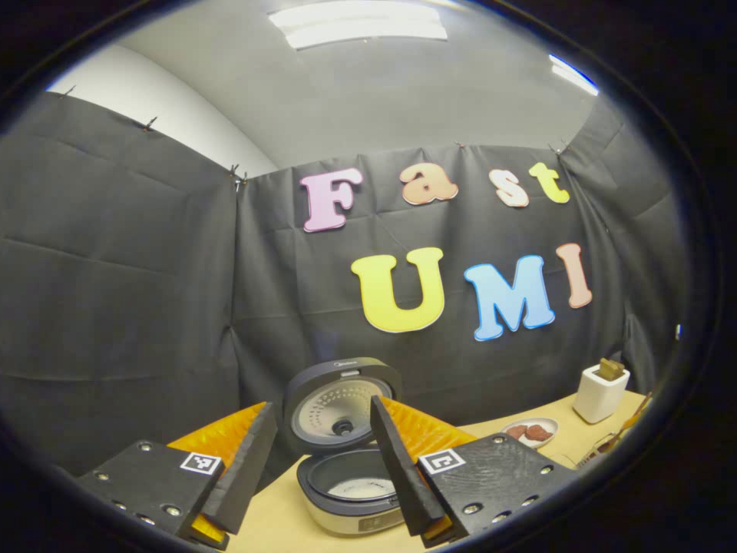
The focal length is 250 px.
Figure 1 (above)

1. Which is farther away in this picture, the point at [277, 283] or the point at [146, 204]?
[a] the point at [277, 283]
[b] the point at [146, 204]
[a]
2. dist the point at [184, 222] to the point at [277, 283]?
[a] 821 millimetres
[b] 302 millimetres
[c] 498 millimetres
[c]
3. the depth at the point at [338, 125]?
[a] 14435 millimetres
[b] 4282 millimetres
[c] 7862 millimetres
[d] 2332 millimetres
[d]
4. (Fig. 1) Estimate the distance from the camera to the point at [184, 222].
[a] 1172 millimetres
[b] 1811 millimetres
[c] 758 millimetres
[c]
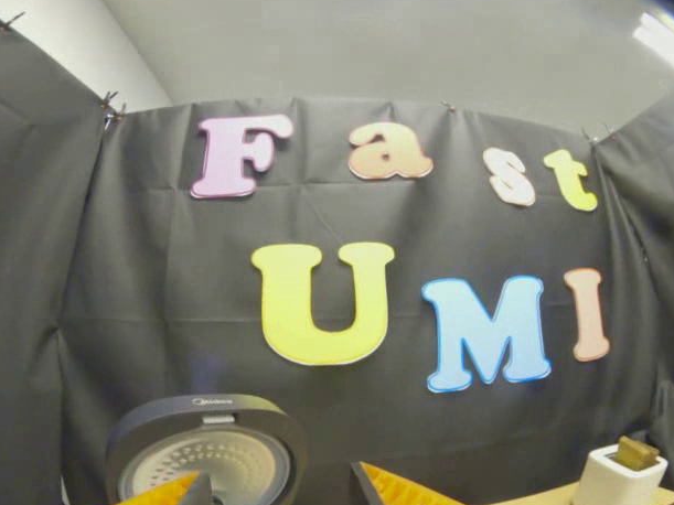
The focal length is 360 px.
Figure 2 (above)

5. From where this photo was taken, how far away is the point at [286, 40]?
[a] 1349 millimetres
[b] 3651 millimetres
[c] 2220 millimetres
[c]
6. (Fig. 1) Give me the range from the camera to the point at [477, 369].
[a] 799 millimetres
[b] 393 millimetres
[a]
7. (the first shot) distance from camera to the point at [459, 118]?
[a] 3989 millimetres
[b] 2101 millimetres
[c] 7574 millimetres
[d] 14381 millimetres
[b]
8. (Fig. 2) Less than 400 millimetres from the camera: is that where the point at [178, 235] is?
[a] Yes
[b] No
[b]
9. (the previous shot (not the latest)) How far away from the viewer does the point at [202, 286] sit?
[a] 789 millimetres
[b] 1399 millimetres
[a]
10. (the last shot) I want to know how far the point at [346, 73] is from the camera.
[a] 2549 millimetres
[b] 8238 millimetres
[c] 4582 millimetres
[a]
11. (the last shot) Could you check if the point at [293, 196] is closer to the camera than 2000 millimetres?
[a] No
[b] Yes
[b]
